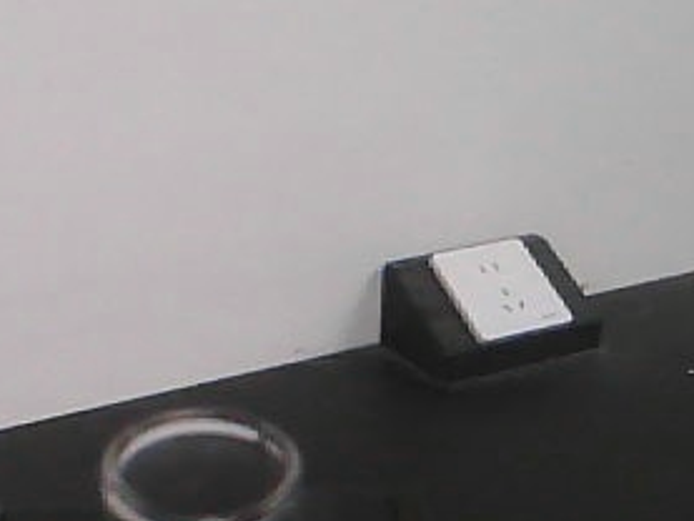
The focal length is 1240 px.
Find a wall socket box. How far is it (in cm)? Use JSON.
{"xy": [494, 306], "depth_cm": 95.1}
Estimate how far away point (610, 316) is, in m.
1.025
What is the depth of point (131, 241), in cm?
87.3
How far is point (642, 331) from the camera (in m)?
0.995
